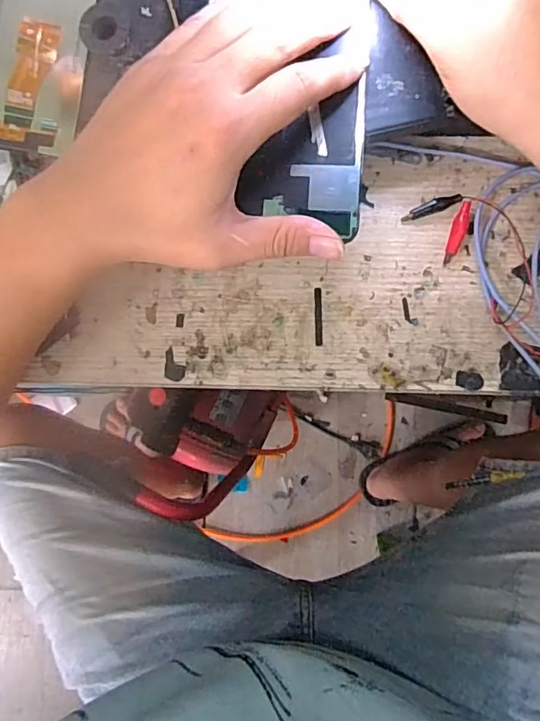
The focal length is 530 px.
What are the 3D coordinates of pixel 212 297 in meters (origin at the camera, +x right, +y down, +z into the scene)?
(-0.037, -0.041, 0.343)

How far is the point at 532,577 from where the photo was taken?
20.24 inches

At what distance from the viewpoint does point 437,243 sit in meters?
0.330

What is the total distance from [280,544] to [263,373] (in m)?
0.800

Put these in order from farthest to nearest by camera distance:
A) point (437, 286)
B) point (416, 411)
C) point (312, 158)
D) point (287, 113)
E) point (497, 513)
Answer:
point (416, 411), point (497, 513), point (437, 286), point (312, 158), point (287, 113)

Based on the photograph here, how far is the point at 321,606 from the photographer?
1.813 ft

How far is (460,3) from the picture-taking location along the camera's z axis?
0.835ft

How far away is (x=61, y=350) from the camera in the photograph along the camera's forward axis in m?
0.350

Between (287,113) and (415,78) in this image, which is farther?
(415,78)

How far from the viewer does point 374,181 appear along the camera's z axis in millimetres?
336

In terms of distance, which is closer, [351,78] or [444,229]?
[351,78]

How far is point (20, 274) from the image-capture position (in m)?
0.279

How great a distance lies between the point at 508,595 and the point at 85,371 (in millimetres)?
447

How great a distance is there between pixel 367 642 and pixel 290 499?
537 mm

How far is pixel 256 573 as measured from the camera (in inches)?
23.00

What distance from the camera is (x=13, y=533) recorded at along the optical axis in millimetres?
563

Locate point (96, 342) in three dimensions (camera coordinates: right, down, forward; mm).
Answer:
(-113, -12, 347)

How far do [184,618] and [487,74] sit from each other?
526 millimetres

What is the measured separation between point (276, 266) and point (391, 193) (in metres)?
0.086

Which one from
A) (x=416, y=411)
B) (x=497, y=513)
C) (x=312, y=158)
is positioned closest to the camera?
(x=312, y=158)

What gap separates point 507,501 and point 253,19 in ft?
1.668

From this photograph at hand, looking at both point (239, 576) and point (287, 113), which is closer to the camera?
point (287, 113)

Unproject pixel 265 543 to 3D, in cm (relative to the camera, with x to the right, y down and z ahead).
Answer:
(-0.8, 36.0, 104.8)
